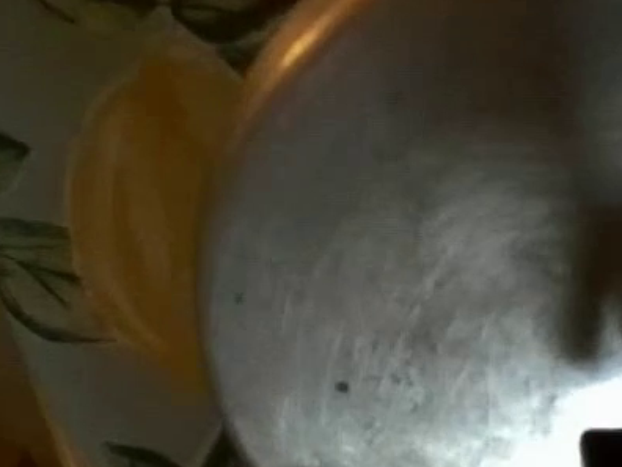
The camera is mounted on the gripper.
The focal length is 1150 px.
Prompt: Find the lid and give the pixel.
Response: 437,261

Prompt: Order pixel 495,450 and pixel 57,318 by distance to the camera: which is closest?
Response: pixel 495,450

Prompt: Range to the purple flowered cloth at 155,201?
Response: No purple flowered cloth in view, so I can't say.

